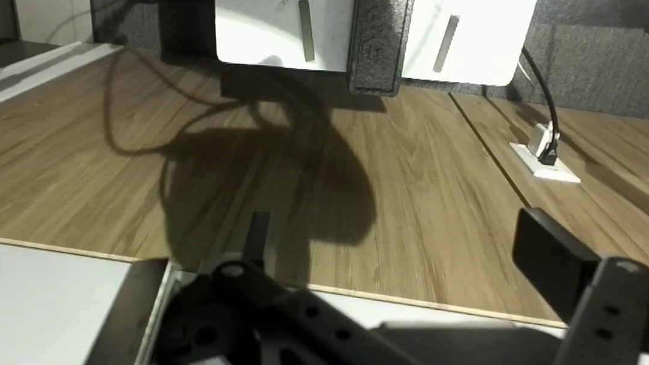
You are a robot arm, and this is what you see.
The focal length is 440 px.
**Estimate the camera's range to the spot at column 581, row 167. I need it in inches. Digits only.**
34.0

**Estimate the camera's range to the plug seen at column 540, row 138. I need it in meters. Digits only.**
0.848

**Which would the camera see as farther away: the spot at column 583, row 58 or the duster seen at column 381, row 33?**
spot at column 583, row 58

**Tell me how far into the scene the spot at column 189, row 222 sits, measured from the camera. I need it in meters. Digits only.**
0.546

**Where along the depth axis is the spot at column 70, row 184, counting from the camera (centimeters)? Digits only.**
58.6

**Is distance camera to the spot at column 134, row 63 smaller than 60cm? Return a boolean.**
false

